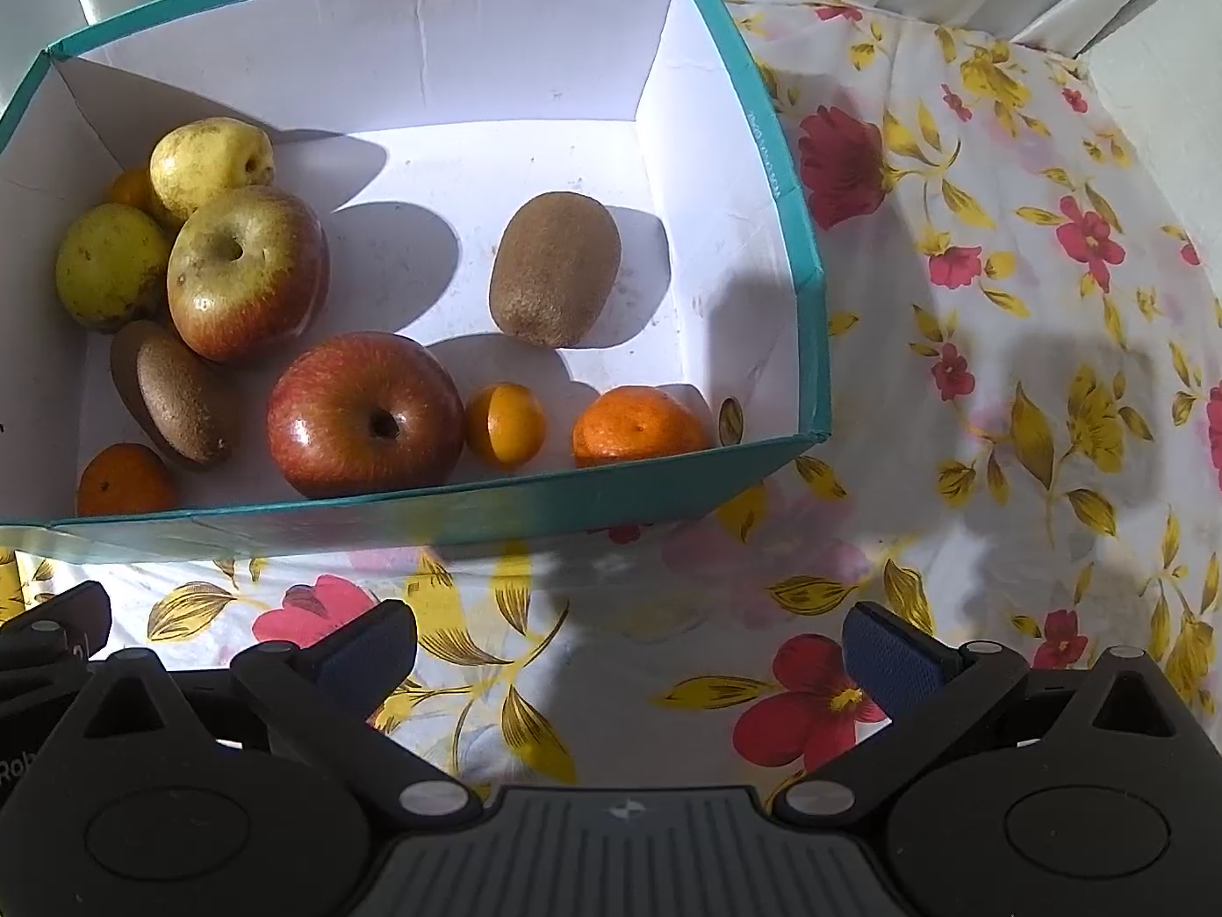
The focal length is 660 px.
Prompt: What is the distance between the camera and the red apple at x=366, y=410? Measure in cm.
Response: 19.7 centimeters.

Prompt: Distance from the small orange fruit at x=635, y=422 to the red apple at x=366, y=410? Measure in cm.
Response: 9.1 centimeters.

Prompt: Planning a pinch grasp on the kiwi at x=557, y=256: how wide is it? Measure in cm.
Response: 4.7 centimeters.

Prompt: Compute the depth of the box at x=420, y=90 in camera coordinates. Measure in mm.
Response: 261 millimeters.

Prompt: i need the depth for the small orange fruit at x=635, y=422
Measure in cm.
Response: 22.8 centimeters.

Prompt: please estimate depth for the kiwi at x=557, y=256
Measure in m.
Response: 0.237 meters.

